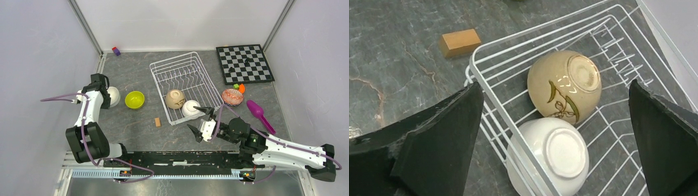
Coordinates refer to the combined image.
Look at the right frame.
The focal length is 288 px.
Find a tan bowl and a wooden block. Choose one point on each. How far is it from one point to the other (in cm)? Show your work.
Tan bowl: pixel (564, 86), depth ≈ 38.8 cm
Wooden block: pixel (459, 42), depth ≈ 39.7 cm
Gap in the image plane ≈ 15.7 cm
Depth gap = 39.7 - 38.8 = 0.9 cm
Distance = √(gap in the image plane² + depth gap²) = √(15.7² + 0.9²) = 15.7 cm
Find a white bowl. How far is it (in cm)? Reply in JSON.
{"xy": [552, 154], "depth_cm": 33.3}
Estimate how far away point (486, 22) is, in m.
0.47
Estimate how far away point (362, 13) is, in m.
0.36
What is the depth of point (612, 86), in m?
0.57
